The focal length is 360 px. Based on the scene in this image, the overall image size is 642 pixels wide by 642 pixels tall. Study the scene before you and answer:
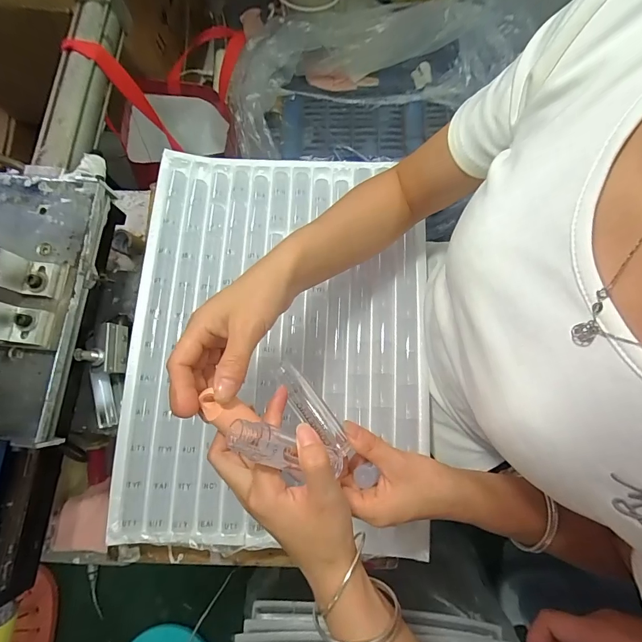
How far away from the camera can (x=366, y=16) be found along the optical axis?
0.711 meters

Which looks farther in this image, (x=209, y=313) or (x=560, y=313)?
(x=209, y=313)

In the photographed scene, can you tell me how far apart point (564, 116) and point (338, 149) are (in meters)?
0.660

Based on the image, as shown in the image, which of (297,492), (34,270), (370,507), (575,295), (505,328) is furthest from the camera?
(34,270)

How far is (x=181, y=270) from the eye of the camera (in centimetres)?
44.2

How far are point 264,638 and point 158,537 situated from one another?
1.236 feet

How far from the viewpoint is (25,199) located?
362 millimetres

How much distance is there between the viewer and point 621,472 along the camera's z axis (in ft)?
0.576

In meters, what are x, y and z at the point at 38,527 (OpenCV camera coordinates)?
(-0.303, 0.222, 0.389)

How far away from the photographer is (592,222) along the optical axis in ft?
0.577

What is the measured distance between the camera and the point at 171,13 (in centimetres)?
78.7

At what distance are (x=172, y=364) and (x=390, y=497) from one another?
19.0cm

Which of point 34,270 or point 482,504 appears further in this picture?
point 34,270

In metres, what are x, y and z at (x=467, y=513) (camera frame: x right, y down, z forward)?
(0.115, 0.150, 0.283)

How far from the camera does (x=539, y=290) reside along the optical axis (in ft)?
0.650

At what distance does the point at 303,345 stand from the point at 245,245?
0.145 metres

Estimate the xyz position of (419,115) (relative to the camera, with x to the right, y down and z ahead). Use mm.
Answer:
(224, -466, 821)

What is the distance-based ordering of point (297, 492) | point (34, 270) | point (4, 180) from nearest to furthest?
1. point (297, 492)
2. point (34, 270)
3. point (4, 180)

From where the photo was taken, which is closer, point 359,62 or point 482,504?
point 482,504

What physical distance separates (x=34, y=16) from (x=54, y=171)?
0.496m

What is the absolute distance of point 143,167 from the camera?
1.973 feet

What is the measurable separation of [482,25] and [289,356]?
700 millimetres

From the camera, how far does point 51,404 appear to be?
328mm
